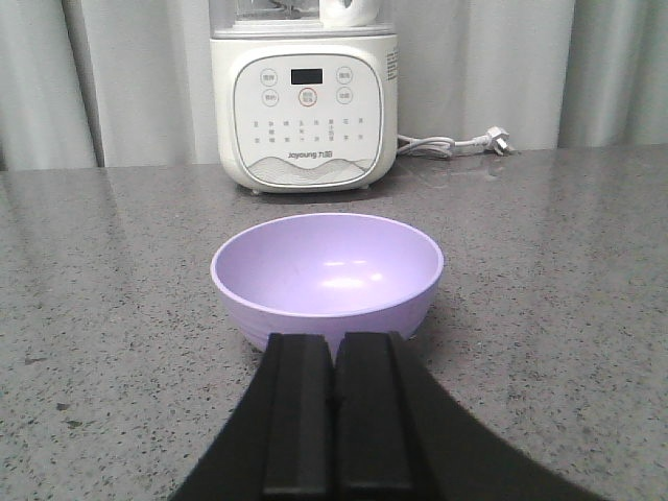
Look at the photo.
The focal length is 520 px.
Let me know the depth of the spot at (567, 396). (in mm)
274 mm.
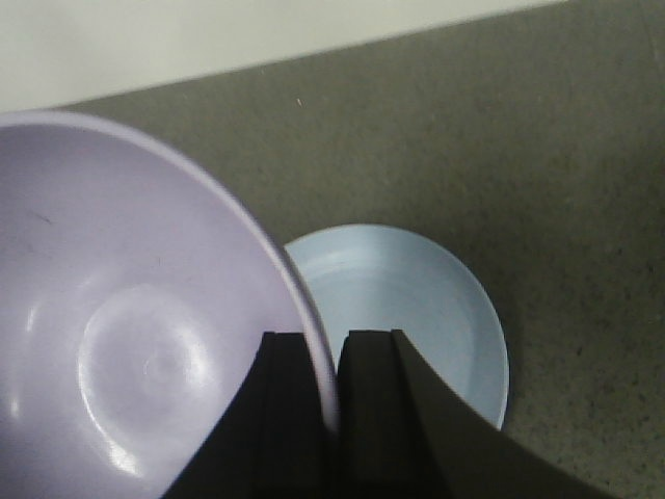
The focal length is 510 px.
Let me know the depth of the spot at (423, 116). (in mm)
483 mm.
